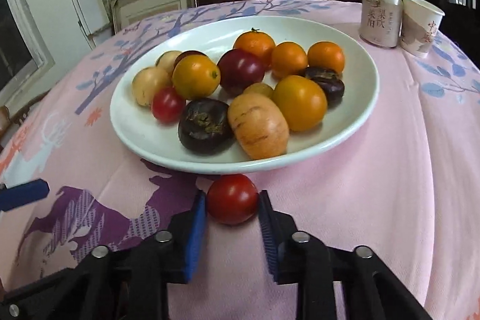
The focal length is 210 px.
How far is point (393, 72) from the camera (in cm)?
19.4
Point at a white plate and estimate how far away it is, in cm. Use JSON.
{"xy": [197, 38], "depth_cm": 27.0}
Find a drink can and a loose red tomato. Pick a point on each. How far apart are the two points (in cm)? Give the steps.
Drink can: pixel (380, 15), depth ≈ 20.4 cm
Loose red tomato: pixel (232, 201), depth ≈ 11.2 cm
Gap across the image ≈ 29.1 cm
Depth gap = 20.4 − 11.2 = 9.2 cm
Total distance = √(gap across the image² + depth gap²) = √(29.1² + 9.2²) = 30.5 cm
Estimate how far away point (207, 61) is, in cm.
15.7
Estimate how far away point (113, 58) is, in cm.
36.8
